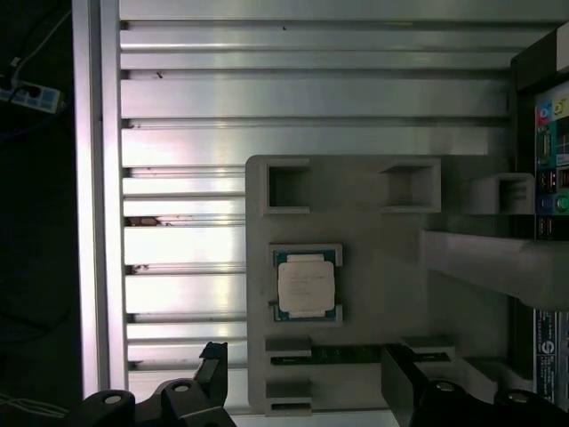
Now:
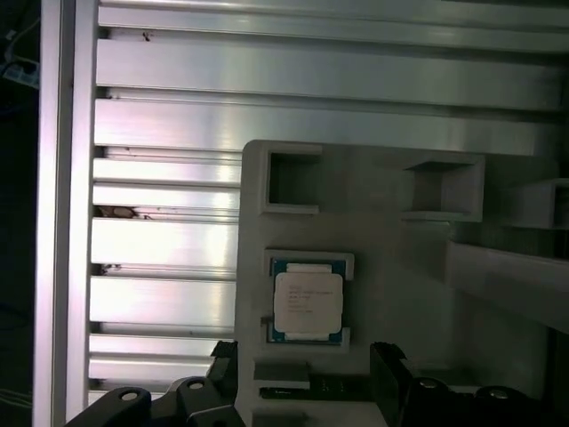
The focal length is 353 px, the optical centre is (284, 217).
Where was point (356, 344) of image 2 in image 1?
[348, 319]
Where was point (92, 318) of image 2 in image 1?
[128, 311]
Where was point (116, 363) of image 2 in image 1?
[150, 347]
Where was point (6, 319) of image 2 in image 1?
[25, 332]
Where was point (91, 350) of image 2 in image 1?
[128, 337]
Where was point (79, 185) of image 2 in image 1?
[111, 201]
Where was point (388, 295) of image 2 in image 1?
[373, 277]
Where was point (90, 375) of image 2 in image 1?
[129, 359]
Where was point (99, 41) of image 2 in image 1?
[122, 81]
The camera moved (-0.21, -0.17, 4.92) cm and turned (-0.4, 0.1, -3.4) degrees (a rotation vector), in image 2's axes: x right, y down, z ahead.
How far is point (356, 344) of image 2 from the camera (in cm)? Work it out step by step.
Match in image 1: (348, 319)
Lens distortion: small
Corrected for the turn = (348, 319) rotated by (0.4, -0.1, 3.4) degrees = (341, 320)
Shift in y = 320 − 344 = -24 px
Pixels from centre = 320 − 217 = 103 px
Depth = (focal length × move down − pixels from centre × move ahead) ÷ shift = (353 × (-0.17) − 103 × 4.92) ÷ (-24) = (-60.01 − 506.76) ÷ (-24) = -566.77 ÷ (-24) = 23.6 cm
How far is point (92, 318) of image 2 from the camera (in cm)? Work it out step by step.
Match in image 1: (128, 311)
Lens distortion: small
Corrected for the turn = (128, 311) rotated by (0.4, -0.1, 3.4) degrees = (122, 299)
Shift in x = 122 − 92 = 30 px
Pixels from centre = 122 − 284 = -162 px
Depth = (focal length × move right − pixels from centre × move ahead) ÷ shift = (353 × (-0.21) − (-162) × 4.92) ÷ 30 = (-74.13 − (-797.04)) ÷ 30 = 722.91 ÷ 30 = 24.1 cm
